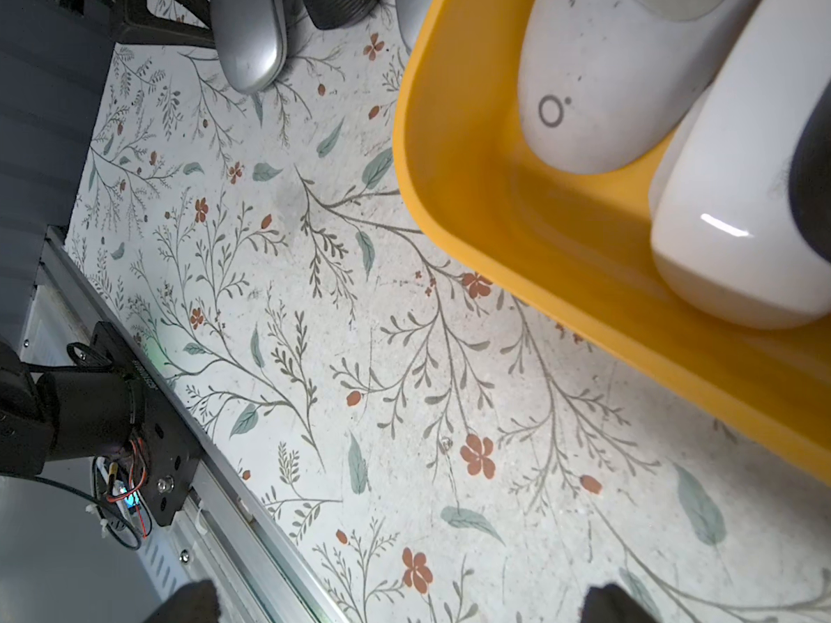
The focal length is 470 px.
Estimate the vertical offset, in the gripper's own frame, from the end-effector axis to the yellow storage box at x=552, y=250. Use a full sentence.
Aligning the fingers with the yellow storage box at x=552, y=250, as seen in the wrist camera, takes a vertical move of 0.033 m up.
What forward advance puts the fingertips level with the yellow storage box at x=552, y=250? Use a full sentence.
Counting only the direction the gripper points, the yellow storage box at x=552, y=250 is ahead of the jaw tips by 0.125 m.
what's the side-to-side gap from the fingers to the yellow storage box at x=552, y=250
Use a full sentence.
Seen from the wrist camera, the yellow storage box at x=552, y=250 is offset from the fingertips by 0.059 m to the right.
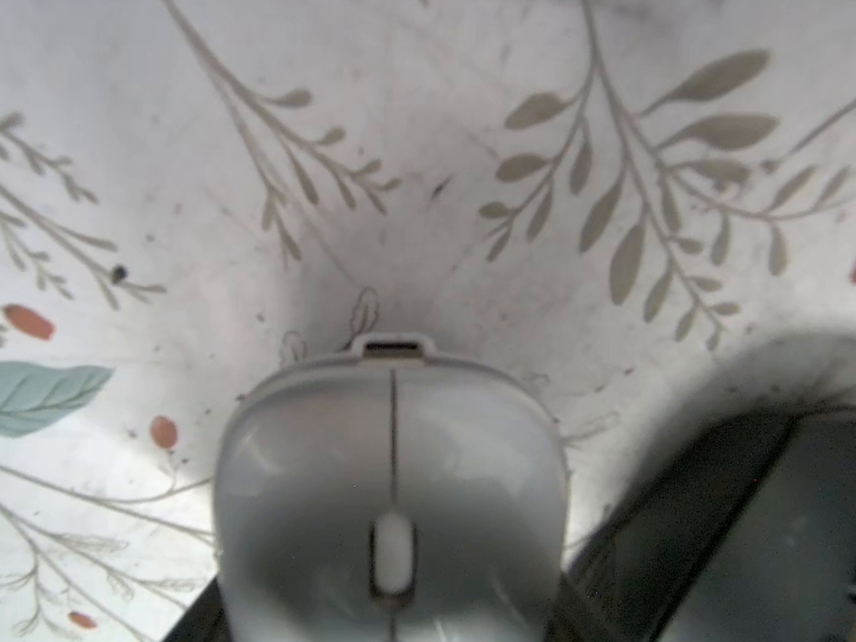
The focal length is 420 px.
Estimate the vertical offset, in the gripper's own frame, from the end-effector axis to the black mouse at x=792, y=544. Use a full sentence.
Aligning the fingers with the black mouse at x=792, y=544, as seen in the wrist camera, takes a vertical move of 0.021 m up.
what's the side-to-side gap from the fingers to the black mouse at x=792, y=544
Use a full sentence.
Seen from the wrist camera, the black mouse at x=792, y=544 is offset from the fingertips by 0.076 m to the right.
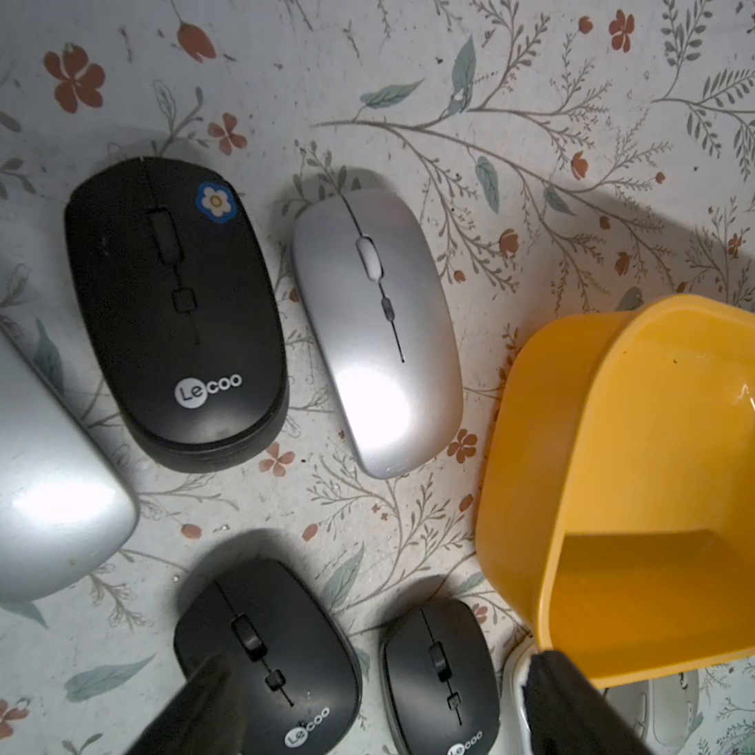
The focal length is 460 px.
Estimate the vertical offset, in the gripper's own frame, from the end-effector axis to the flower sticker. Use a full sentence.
Aligning the fingers with the flower sticker, as seen in the wrist camera, takes a vertical move of 0.077 m up.
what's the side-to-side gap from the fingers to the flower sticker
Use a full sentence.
Seen from the wrist camera, the flower sticker is offset from the fingertips by 0.052 m to the left.
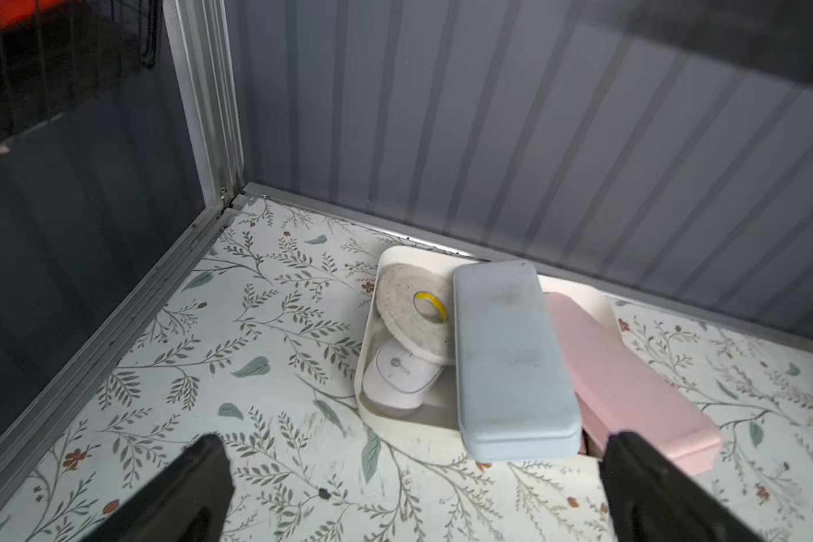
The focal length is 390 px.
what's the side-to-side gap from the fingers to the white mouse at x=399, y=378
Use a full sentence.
Seen from the wrist camera, the white mouse at x=399, y=378 is offset from the fingertips by 0.010 m to the left.
